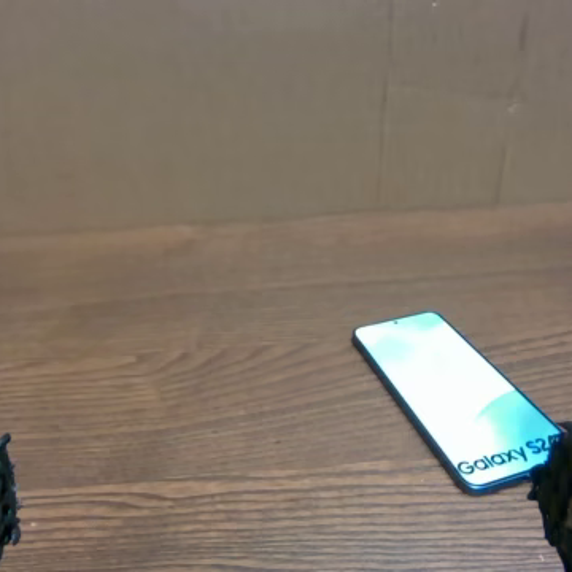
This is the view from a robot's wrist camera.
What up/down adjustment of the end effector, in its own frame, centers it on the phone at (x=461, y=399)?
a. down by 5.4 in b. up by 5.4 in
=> a
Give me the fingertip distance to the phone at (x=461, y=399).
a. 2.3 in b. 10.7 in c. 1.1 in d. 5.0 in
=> b
